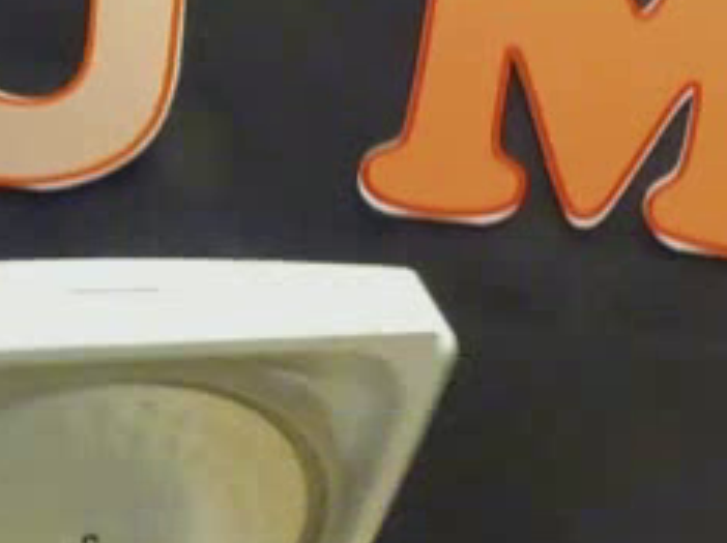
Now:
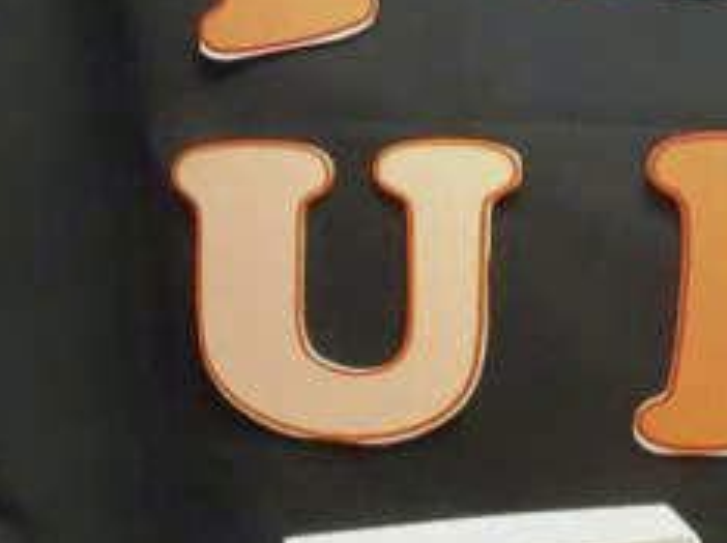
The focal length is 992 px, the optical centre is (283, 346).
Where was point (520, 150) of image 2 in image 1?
out of view
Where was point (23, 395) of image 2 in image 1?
out of view
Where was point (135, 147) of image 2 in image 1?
out of view
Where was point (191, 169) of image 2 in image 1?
out of view
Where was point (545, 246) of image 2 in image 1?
out of view
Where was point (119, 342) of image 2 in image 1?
out of view
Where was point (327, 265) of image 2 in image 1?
out of view
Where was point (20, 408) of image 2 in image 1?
out of view
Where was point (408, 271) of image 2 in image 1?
out of view
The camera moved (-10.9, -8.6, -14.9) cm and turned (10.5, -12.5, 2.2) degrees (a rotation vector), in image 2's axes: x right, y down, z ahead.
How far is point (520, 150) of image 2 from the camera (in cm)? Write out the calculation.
Match in image 1: out of view, so can't triangulate
Depth: about 85.2 cm
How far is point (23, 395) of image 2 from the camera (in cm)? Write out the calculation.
Match in image 1: out of view, so can't triangulate
Depth: about 104.2 cm
